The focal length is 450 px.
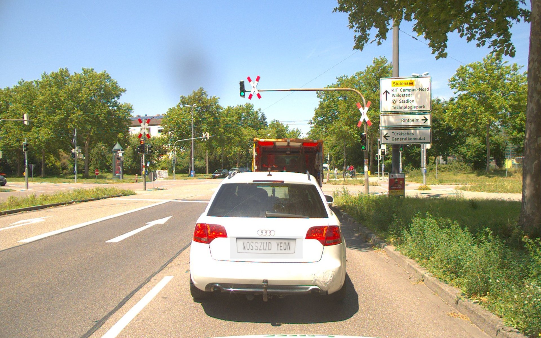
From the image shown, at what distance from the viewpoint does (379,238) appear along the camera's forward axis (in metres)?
9.24

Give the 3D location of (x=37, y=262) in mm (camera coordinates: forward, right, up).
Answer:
(7323, -3821, -1470)

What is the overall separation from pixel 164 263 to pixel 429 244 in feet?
13.4

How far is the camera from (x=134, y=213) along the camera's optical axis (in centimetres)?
1484

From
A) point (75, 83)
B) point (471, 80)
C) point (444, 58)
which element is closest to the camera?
point (444, 58)

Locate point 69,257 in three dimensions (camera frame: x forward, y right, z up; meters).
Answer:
(7.64, -3.45, -1.45)

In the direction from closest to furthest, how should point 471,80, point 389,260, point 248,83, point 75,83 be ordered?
point 389,260, point 248,83, point 471,80, point 75,83

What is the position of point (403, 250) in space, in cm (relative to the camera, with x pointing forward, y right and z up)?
(772, 218, -136)

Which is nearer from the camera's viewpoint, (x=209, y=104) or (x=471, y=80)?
(x=471, y=80)

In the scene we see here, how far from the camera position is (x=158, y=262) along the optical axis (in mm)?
7207

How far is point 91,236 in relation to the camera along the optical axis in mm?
10032

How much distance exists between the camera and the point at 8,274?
21.0ft

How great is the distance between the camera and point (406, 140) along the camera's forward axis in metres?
18.4

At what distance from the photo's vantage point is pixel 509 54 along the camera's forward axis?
1016cm

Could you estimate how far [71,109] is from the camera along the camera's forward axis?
65.7 metres

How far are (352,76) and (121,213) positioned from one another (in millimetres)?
50435

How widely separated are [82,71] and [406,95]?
63.8 metres

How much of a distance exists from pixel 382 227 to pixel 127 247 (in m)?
5.27

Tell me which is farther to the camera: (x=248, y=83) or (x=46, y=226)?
(x=248, y=83)

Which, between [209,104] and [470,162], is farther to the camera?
[209,104]

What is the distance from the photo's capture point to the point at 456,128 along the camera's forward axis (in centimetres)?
6150

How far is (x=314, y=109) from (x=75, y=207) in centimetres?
5432

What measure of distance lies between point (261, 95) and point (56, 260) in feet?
62.1
